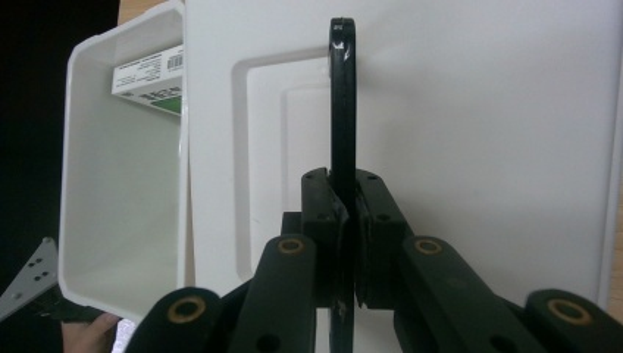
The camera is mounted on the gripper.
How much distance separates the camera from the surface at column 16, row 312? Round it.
33 cm
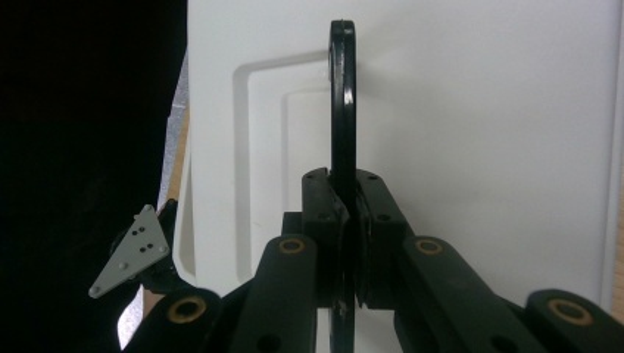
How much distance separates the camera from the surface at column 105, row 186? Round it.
106 cm
